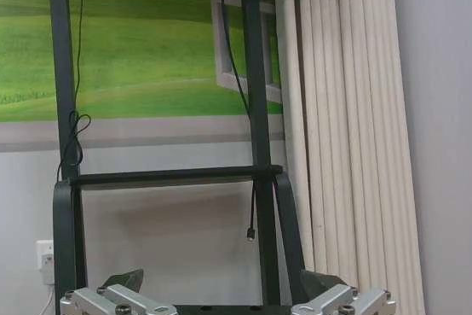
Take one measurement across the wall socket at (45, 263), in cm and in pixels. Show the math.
Actual span ≈ 12.4 cm
Edges: (44, 240), (46, 284)
Span in pixels = √((46 - 44)² + (284 - 240)²) = 44 px
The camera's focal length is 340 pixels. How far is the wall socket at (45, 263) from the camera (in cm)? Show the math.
Distance = focal length × actual span / span in pixels = 340 × 12.4 / 44 = 95.8 cm
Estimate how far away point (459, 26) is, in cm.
86.1
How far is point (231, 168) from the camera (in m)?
0.75
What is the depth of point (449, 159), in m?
0.91
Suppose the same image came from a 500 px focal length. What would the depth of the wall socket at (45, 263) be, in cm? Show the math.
Distance = focal length × actual span / span in pixels = 500 × 12.4 / 44 = 140.9 cm
